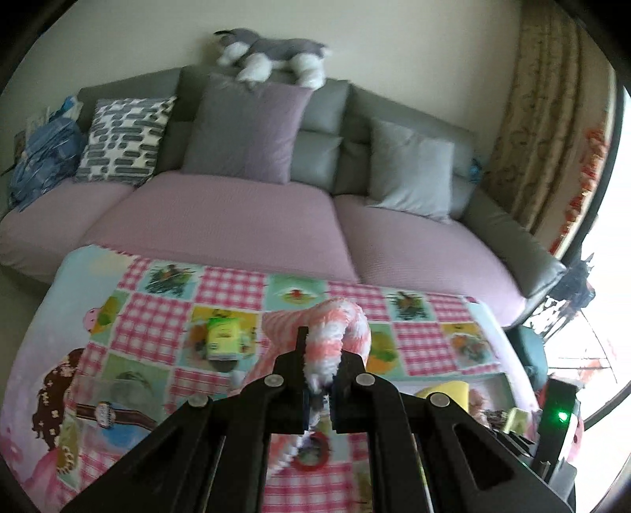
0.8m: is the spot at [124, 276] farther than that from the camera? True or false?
false
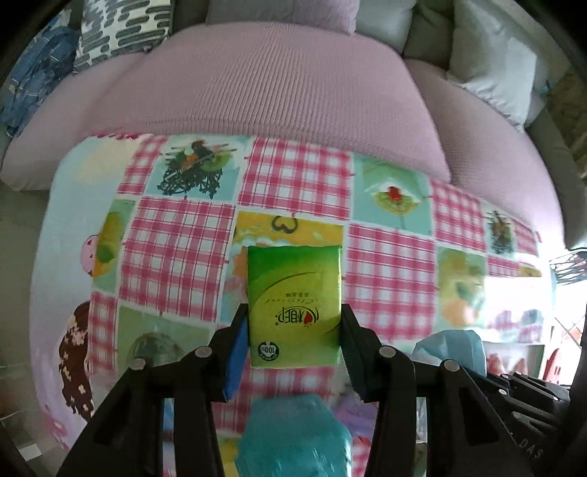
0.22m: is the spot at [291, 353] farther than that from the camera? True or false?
false
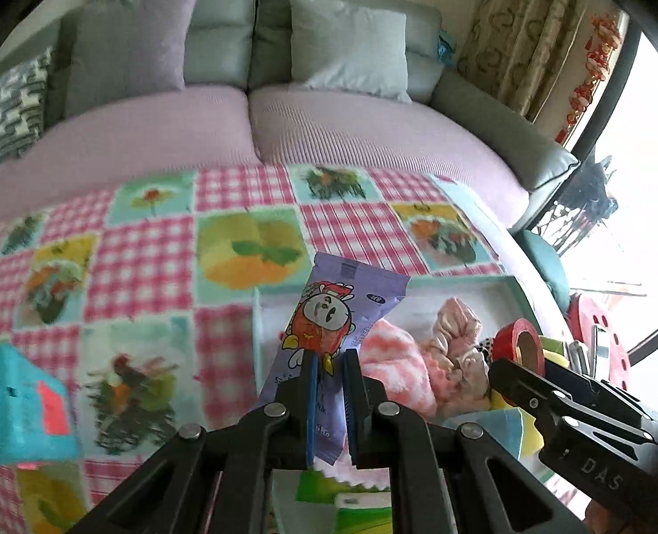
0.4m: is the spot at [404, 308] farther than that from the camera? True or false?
false
